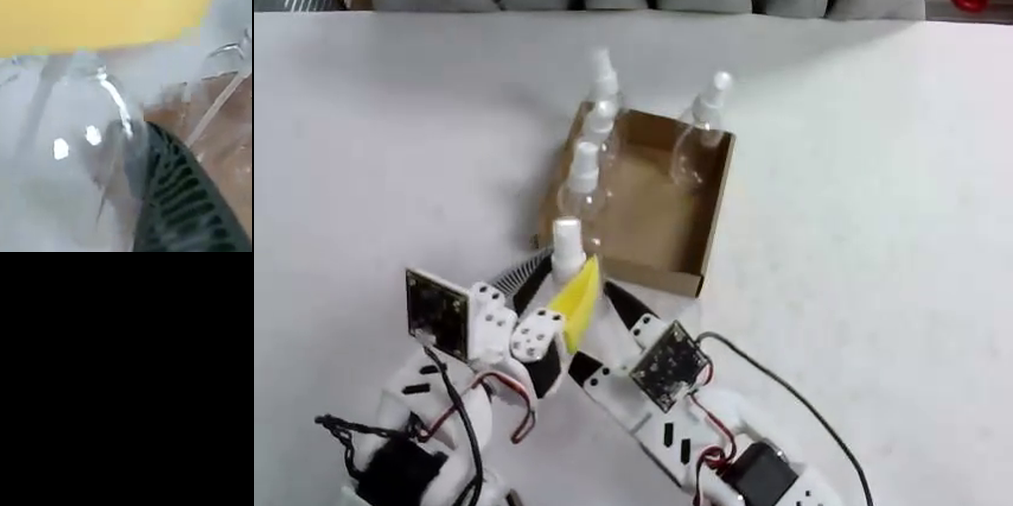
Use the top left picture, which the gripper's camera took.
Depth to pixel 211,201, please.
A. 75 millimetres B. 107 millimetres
B
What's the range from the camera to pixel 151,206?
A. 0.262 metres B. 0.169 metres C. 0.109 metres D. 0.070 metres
C
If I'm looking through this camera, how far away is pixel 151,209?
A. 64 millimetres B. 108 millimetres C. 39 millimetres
B
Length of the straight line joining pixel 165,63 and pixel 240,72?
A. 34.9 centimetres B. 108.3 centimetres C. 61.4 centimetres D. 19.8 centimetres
D
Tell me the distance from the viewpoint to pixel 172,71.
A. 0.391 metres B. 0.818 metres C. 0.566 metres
A
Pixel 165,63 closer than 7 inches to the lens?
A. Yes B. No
B
